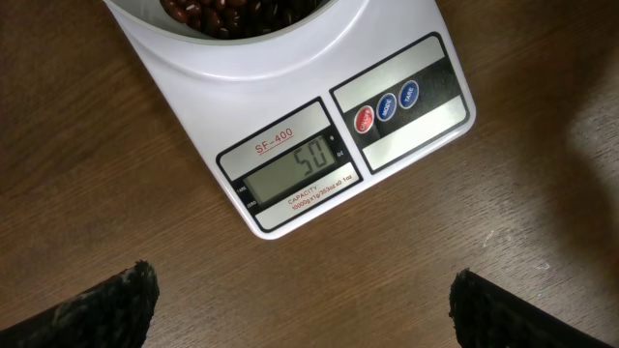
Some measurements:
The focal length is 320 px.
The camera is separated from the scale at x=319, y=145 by 18.0 centimeters.
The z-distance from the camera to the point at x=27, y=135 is 19.0 centimeters.
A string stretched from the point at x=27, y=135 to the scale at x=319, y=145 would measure 17.9 centimeters.
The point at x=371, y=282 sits 21.5 centimeters from the camera.
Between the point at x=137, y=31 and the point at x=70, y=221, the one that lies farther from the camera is the point at x=70, y=221.
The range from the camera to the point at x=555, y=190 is 21.2 centimeters.
